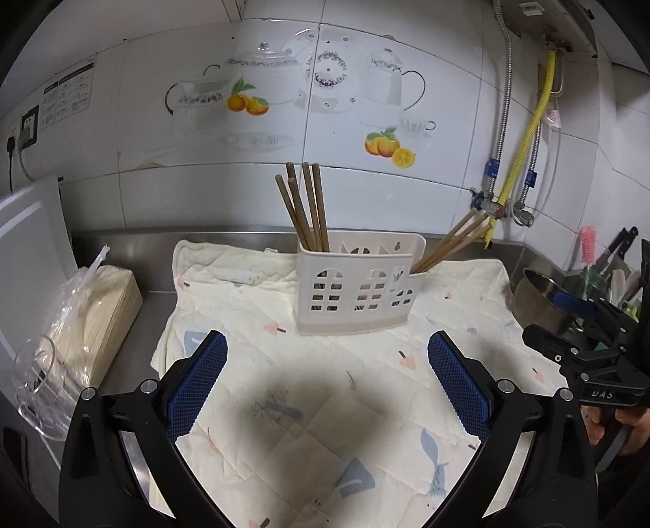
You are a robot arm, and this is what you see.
Input: quick q: pixel (308, 268) farther from cam than pixel (475, 123)? (Y/N)
Output: N
Input: Pixel (308, 268) to pixel (271, 249), how far? (Unit: cm)
Output: approximately 12 cm
Input: Now find how far pixel (144, 111) is from pixel (293, 420). (Unit: cm)
Output: approximately 49 cm
Input: Tell me the distance from the camera to pixel (293, 420). (Unit: cm)
Output: approximately 24 cm
Input: What's the extra depth of pixel (144, 111) beyond pixel (364, 452)? (Unit: cm)
Output: approximately 5 cm
Input: Say the depth of pixel (271, 249). (Unit: cm)
Output: approximately 40 cm
Input: dist pixel (475, 123) to pixel (328, 271)? (Unit: cm)
Output: approximately 42 cm
